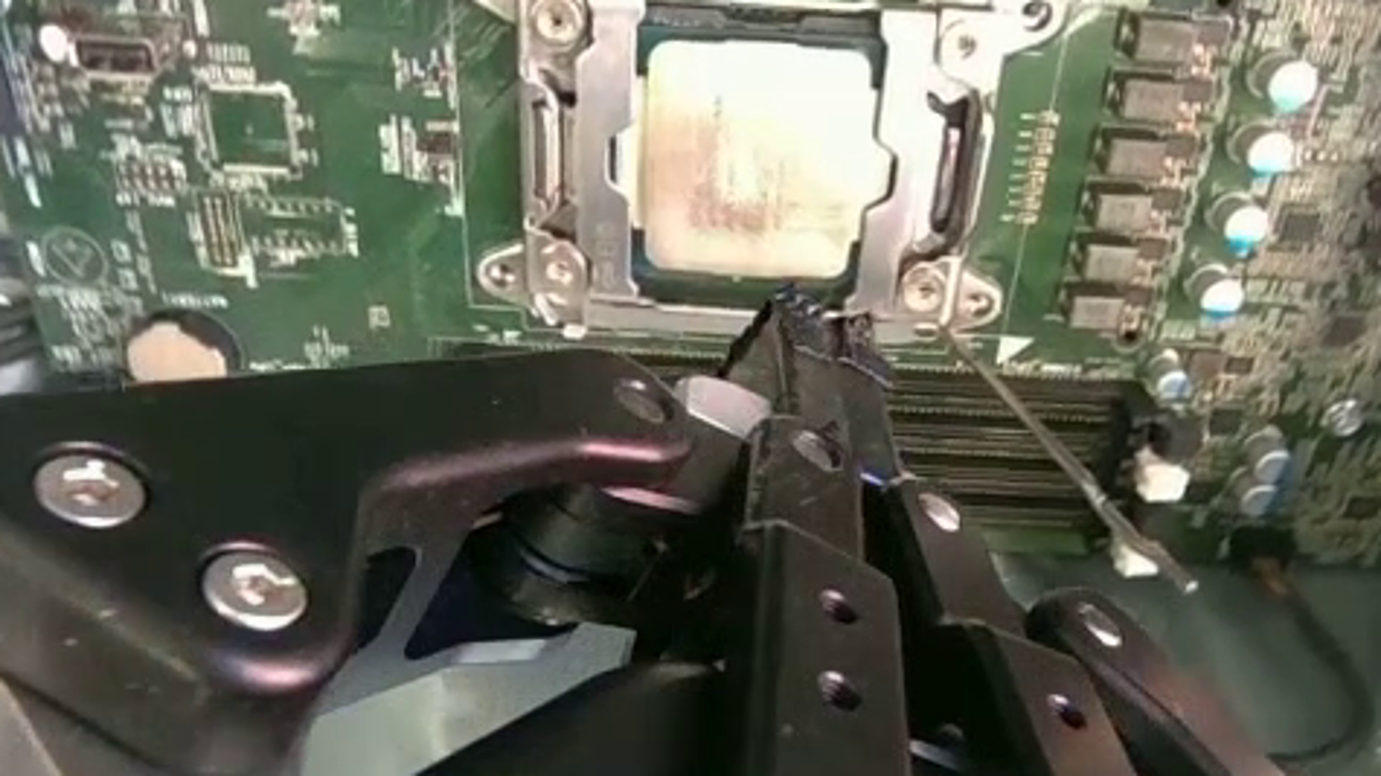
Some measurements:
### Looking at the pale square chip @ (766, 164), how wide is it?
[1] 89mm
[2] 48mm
2

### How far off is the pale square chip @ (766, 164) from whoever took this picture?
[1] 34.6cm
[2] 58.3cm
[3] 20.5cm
3

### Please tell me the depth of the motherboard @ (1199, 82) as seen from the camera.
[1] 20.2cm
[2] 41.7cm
1

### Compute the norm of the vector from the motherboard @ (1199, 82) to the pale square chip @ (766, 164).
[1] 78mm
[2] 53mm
1

